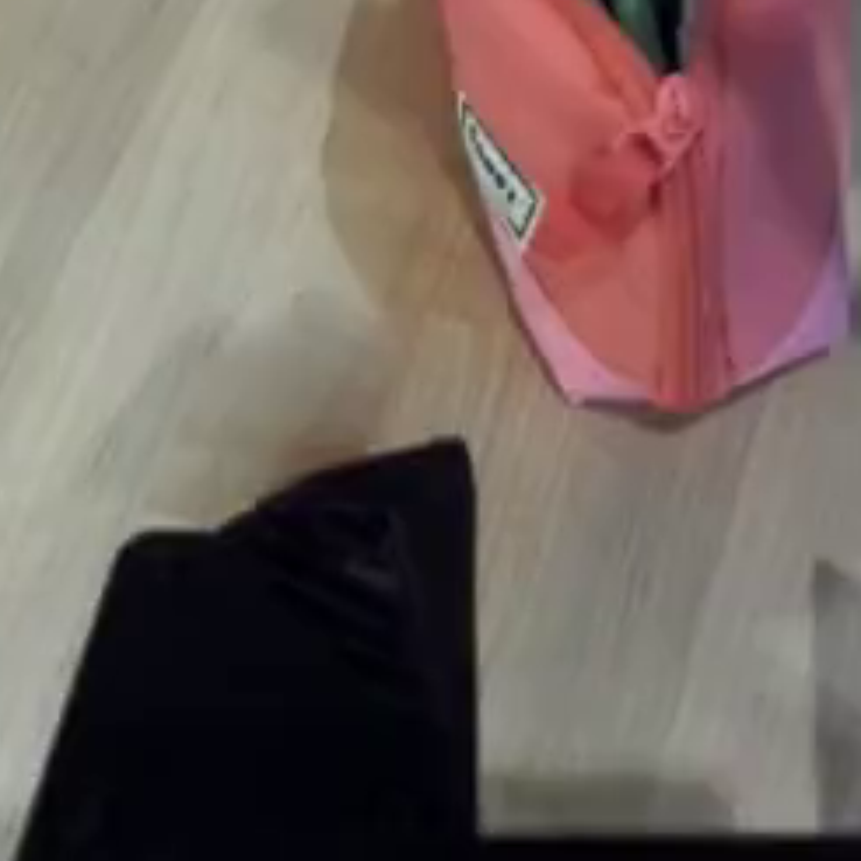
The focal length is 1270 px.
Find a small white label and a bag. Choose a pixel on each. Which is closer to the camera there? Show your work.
Small white label: at (516, 197), depth: about 30.2 cm
Bag: at (663, 176), depth: about 25.4 cm
Comparison: 25.4 < 30.2
Answer: bag
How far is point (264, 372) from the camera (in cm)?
32.4
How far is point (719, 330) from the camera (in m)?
0.282
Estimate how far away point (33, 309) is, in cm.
32.6
